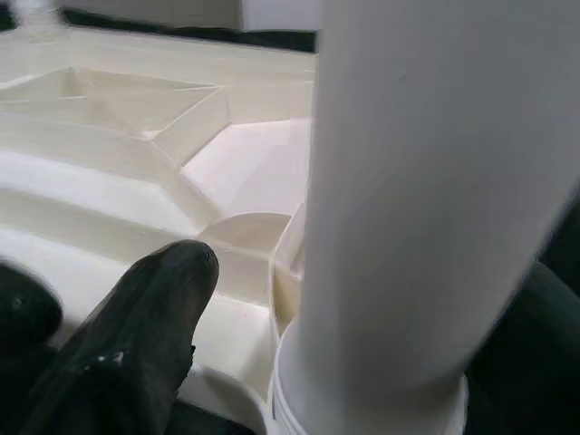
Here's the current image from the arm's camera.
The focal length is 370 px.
does point (4, 214) exceed 0.07 metres in distance from the camera
Return JSON.
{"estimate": true}
Estimate how far from the lens point (37, 159) is. Answer in m. Return JSON.
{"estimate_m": 0.213}
What is the Euclidean distance between point (4, 214) and point (316, 414) in m? Return JSON.
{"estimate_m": 0.192}
distance from camera to point (438, 323) in m? Return JSON.
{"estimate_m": 0.055}
